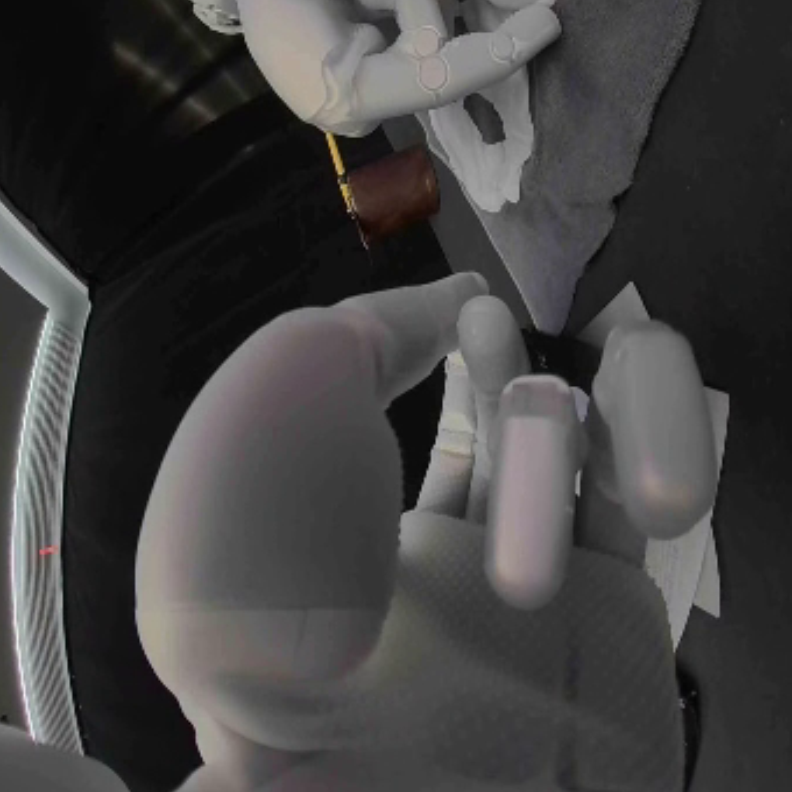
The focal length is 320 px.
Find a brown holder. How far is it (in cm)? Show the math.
Location: (399, 192)
Edges: (354, 211), (433, 178)
Apparent span = √((433 − 354)² + (211 − 178)²) = 86 px
True span ≈ 10.4 cm
Distance from the camera = focal length × true span ÷ apparent span = 320 × 10.4 ÷ 86 = 38.7 cm
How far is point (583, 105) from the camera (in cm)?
10.6
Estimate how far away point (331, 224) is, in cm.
91.8
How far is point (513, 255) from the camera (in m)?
0.232
